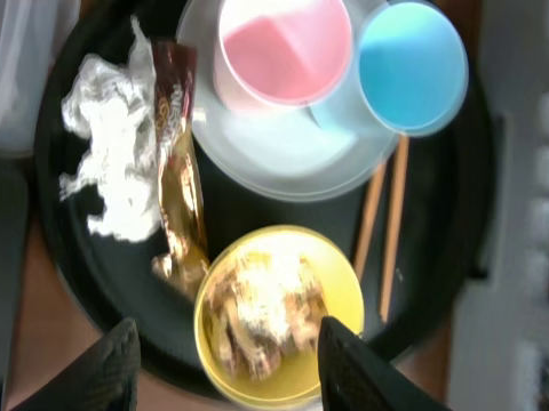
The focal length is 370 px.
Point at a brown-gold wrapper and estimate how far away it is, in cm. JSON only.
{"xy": [181, 266], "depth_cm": 25.7}
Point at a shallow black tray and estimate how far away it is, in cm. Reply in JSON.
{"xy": [118, 290], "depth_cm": 27.0}
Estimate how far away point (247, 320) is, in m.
0.265
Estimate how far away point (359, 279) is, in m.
0.311
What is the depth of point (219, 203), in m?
0.285
